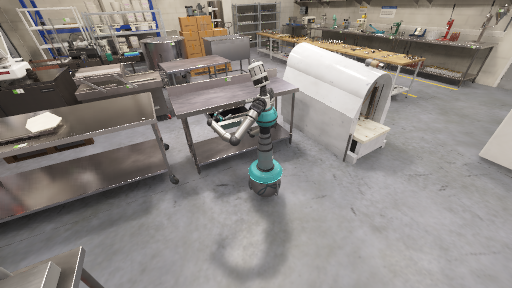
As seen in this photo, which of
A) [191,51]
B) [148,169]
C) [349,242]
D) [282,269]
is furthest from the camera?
[191,51]

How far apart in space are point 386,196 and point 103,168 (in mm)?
3308

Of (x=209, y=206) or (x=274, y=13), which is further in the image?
(x=274, y=13)

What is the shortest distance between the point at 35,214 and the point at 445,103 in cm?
677.3

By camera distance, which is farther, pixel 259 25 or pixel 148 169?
pixel 259 25

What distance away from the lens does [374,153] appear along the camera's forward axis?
9.593 ft

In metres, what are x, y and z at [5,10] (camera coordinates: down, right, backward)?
(-4.086, -7.667, -6.279)

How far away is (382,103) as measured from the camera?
2.77 metres

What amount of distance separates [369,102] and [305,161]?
1.23 meters

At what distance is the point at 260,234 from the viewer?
196.3 cm

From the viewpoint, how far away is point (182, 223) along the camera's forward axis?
6.867ft

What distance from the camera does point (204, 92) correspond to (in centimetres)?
264.5

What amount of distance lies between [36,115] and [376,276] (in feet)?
11.91

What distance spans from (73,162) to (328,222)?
312.4cm

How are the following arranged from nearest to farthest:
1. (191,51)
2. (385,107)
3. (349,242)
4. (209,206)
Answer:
(349,242)
(209,206)
(385,107)
(191,51)

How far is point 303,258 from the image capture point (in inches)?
69.53

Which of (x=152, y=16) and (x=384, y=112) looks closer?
(x=384, y=112)

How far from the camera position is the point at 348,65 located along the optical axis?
8.511 ft

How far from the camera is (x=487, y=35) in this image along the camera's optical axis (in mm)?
4671

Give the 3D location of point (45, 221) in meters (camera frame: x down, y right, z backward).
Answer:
(0.821, -2.229, -2.172)

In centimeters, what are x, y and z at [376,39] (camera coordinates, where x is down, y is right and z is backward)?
(-355.3, 409.6, -697.4)

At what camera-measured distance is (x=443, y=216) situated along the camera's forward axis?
6.735ft

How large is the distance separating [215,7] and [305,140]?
703.2cm
